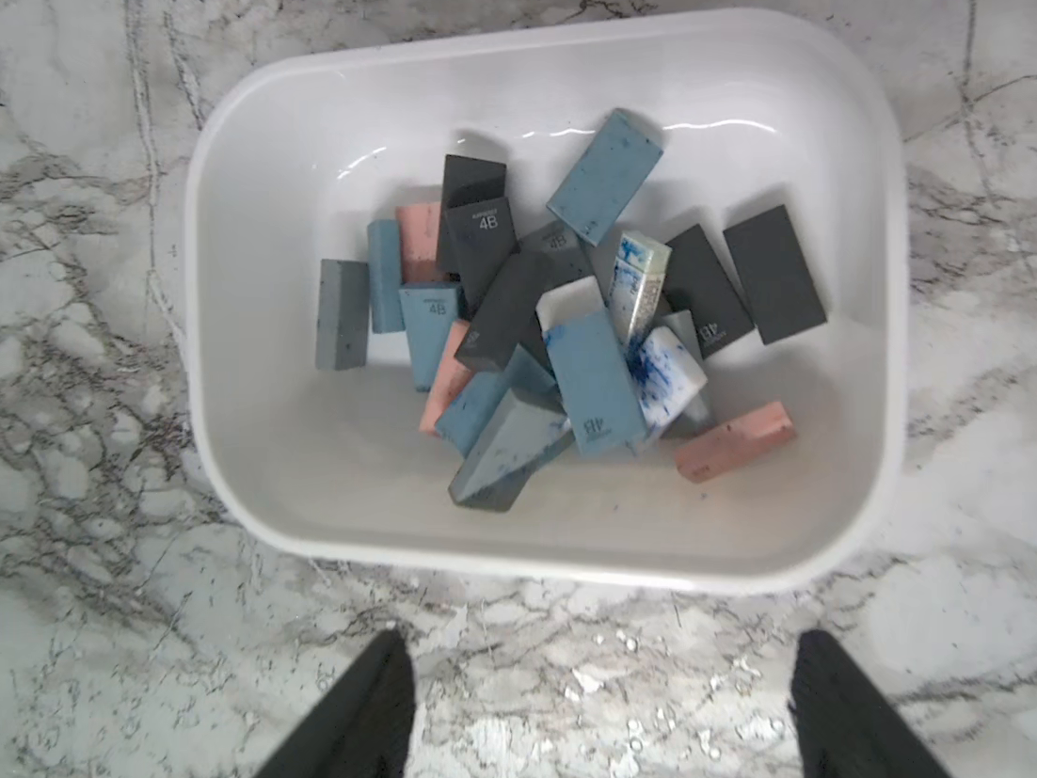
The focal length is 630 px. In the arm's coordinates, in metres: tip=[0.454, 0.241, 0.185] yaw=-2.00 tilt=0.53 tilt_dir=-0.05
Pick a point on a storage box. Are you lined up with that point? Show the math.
Storage box: pixel (509, 556)
Spot straight below the gripper: (694, 471)
Gap right in the image ≈ -0.058 m
Gap up in the image ≈ -0.021 m
Image right, in the arm's axes = (cos(yaw), sin(yaw)) = (cos(-2.00), sin(-2.00)) = (-0.416, -0.909)
Image up, in the arm's axes = (-sin(yaw), cos(yaw)) = (0.909, -0.416)
Move = gap right · image right + gap up · image up = -0.058 · (-0.416, -0.909) + (-0.021) · (0.909, -0.416) = (0.005, 0.061) m
New position = tip + move = (0.454, 0.241) + (0.005, 0.061) = (0.459, 0.302) m
Distance to move = √(0.005² + 0.061²) = 0.061 m
Lined up (within 0.02 m)? 0.061 ≥ 0.02, so no
